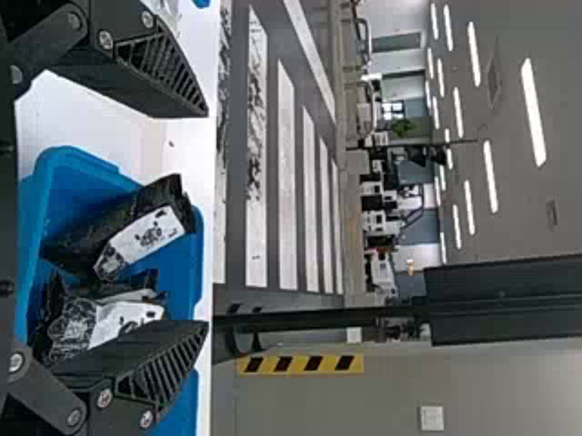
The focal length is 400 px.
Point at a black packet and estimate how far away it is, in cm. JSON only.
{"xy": [82, 251], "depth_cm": 37.9}
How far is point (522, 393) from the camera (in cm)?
217.0
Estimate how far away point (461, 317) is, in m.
1.66
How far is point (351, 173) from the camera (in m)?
7.62
